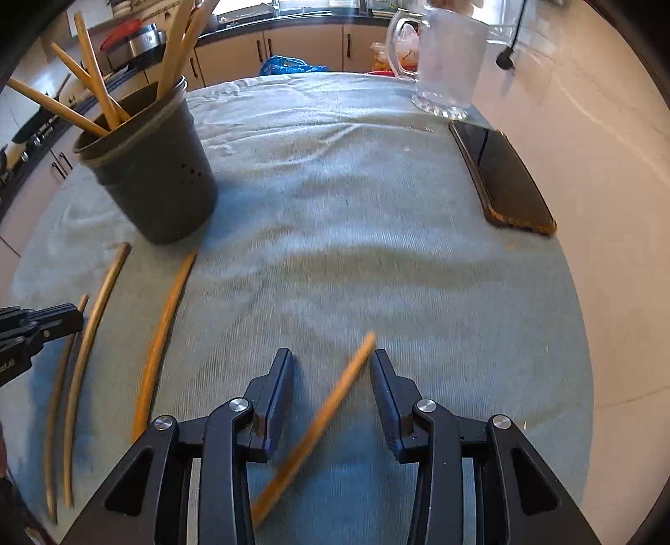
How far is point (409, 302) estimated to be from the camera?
0.463 feet

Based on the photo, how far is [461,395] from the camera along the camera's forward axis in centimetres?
11.7

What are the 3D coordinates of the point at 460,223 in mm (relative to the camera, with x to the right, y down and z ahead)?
(96, -49, 168)

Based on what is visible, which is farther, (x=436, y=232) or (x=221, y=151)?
(x=221, y=151)

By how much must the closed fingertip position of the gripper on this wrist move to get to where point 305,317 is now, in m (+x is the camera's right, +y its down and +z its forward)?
(-0.015, -0.021, 0.008)

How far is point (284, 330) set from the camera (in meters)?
0.14

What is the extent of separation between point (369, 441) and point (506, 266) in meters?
0.14

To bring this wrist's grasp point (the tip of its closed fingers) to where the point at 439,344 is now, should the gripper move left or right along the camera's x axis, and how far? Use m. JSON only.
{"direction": "right", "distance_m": 0.058}

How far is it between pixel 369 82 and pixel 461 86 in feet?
0.48

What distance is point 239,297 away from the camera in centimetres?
14.3

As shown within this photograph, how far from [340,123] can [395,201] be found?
12.3 centimetres

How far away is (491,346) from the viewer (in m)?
0.13

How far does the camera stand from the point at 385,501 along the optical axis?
94mm

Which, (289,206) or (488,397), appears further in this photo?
(289,206)

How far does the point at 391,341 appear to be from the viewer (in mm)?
132

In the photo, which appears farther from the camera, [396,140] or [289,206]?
[396,140]

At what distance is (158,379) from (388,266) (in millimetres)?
154

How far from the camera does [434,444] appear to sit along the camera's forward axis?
0.06 m

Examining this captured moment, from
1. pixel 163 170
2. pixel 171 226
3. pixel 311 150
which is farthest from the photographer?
pixel 311 150

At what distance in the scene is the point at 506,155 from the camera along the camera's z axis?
0.656 feet

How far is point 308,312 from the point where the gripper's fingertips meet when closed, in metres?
0.03

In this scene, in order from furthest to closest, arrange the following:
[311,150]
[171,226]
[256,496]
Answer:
[311,150]
[171,226]
[256,496]

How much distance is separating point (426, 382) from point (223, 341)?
4.37 inches

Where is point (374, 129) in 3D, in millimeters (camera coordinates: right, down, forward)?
(44, -161, 219)

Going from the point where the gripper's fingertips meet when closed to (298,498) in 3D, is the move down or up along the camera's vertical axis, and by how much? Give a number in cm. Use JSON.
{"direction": "down", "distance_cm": 6.7}

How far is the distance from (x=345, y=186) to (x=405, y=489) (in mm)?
198

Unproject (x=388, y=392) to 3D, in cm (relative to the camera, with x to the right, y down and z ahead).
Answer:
(2.2, 3.8, 8.9)
